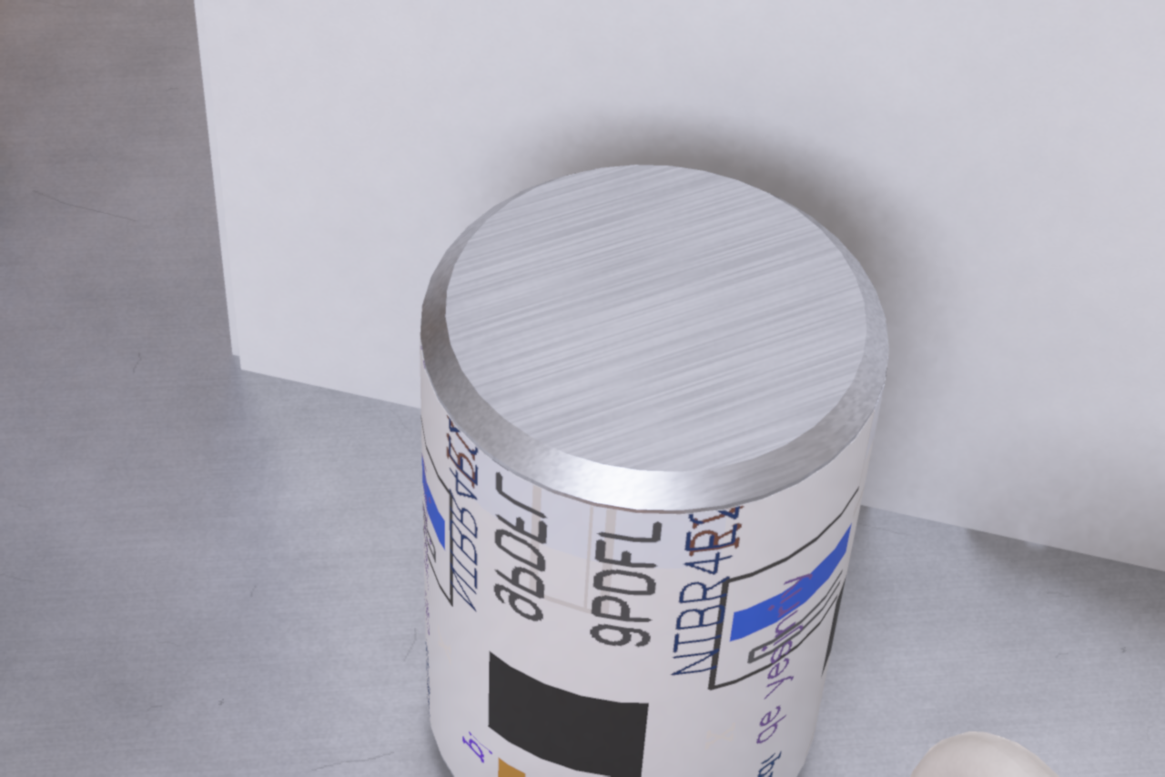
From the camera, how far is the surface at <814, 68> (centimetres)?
40.7 centimeters
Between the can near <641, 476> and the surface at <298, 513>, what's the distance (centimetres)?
14.8 centimeters
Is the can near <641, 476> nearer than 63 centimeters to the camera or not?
yes
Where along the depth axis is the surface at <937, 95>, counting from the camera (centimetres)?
40.4 centimeters
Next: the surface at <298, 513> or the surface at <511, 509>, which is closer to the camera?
the surface at <511, 509>
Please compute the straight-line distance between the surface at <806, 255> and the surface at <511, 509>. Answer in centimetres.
6.4 centimeters
